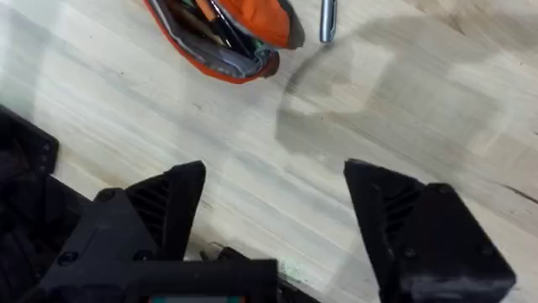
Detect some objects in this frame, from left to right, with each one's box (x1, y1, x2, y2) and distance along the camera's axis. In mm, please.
- orange pencil case: [145, 0, 304, 83], 271 mm
- silver pen: [319, 0, 337, 43], 313 mm

